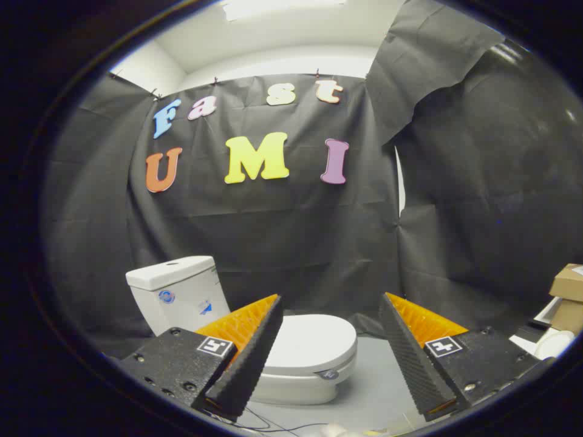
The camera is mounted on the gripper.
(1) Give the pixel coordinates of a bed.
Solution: not in the image
(2) Depth to the point at (224, 221), please.
Solution: 46.2 inches
(3) Camera-to-point at (390, 276) range?
Solution: 41.4 inches
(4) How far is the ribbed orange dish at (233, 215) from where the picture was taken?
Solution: not in this picture
(5) What's the distance to the black cloth wall at (280, 243) from the camera position?
Solution: 46.3 inches
